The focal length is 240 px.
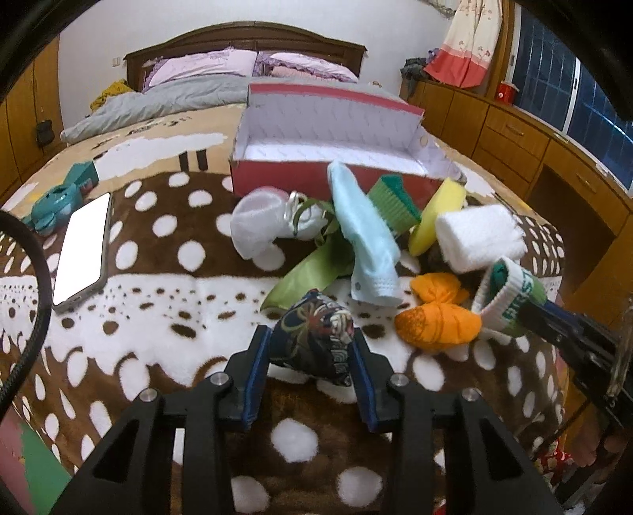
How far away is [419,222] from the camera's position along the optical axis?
19.9 centimetres

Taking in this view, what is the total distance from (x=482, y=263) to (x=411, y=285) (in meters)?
0.060

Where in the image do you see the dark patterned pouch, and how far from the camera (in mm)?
[317, 337], 103 mm

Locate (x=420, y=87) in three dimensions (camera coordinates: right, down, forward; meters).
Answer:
(1.023, -1.636, 1.521)

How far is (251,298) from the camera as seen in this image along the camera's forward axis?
0.554ft

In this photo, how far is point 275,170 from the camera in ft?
0.712

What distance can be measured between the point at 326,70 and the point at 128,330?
1.747 meters

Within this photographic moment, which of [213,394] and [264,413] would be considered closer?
[213,394]

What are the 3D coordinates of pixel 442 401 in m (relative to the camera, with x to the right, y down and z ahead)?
(0.049, 0.047, 0.067)

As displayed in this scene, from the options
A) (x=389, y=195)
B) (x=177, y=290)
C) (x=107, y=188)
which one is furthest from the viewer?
(x=107, y=188)

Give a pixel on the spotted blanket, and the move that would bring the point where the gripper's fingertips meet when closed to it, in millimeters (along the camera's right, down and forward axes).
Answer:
[158,317], offset (-104, -2, 16)

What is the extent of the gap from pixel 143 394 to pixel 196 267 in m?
0.128

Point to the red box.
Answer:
(328, 158)

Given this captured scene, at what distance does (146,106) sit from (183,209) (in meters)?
0.913

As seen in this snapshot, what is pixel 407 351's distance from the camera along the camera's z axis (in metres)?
0.153

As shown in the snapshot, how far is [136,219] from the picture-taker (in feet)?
0.660

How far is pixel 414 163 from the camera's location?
1.129 feet

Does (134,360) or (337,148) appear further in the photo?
(337,148)

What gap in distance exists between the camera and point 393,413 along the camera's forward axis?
0.065 m

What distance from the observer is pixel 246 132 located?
0.292 metres
